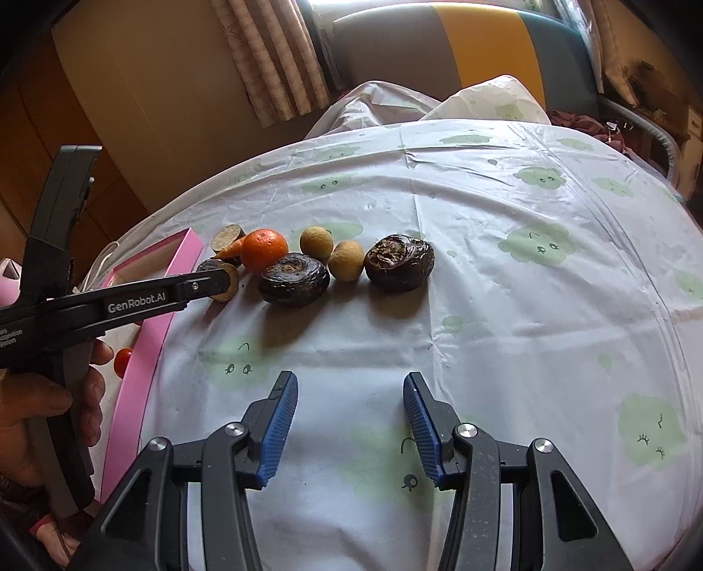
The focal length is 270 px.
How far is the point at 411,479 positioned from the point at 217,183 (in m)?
0.48

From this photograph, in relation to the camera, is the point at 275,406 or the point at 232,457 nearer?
the point at 232,457

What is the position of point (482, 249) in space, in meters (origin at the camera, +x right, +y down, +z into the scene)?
(0.093, -0.039, 0.169)

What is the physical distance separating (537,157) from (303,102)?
0.89 m

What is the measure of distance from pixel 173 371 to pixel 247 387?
0.08 meters

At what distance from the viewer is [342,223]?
228 millimetres

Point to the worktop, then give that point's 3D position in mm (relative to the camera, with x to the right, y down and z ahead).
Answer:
[505,308], at (91, 1, 138)

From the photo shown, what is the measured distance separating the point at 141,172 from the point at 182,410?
68.92 inches

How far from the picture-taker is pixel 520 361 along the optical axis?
0.12 metres

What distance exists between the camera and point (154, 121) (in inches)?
35.10

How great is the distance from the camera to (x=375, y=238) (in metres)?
0.20

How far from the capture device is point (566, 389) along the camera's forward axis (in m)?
0.10

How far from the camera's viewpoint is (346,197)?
0.26 meters

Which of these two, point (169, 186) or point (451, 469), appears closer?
point (451, 469)

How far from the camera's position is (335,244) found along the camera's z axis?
8.39 inches

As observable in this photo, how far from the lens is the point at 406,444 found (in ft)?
0.36

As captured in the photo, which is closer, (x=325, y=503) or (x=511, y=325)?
(x=325, y=503)

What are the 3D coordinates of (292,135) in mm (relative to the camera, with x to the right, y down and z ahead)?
(-259, -776, 1032)
